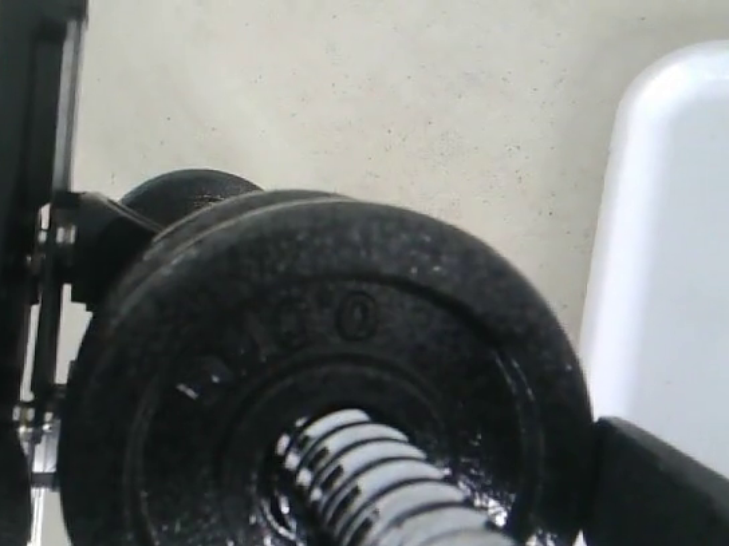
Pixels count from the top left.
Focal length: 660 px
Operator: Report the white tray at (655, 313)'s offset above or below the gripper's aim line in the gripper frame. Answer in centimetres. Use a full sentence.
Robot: The gripper's vertical error to the white tray at (655, 313), expressed in its own frame, is 2.8 cm down.
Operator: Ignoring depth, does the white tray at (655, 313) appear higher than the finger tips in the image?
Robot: Yes.
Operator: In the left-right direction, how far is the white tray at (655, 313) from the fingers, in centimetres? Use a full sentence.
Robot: For the fingers to line up with the white tray at (655, 313), the hand should shift 14.2 cm to the right.
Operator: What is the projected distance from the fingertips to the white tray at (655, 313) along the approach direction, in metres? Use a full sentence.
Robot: The along-axis distance from the fingertips to the white tray at (655, 313) works out to 0.142 m.
